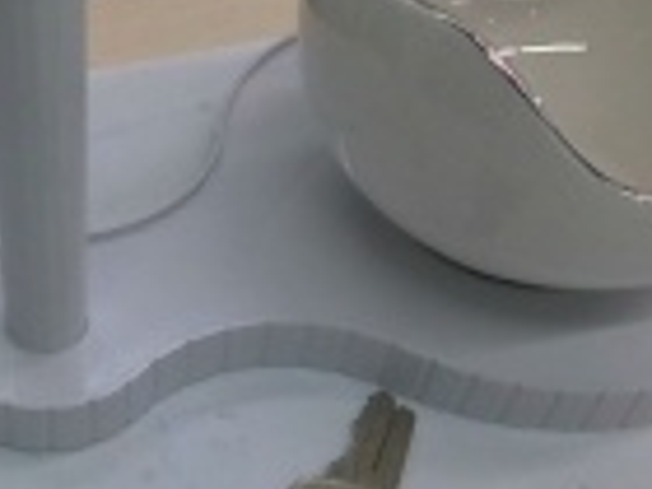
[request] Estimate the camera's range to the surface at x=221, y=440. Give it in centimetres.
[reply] 24.1
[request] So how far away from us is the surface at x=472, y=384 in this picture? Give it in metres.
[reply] 0.254
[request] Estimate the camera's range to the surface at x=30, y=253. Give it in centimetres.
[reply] 21.4
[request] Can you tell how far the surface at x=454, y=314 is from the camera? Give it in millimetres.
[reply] 265
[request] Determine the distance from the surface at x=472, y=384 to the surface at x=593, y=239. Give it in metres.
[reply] 0.047
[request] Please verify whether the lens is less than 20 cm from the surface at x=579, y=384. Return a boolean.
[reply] false
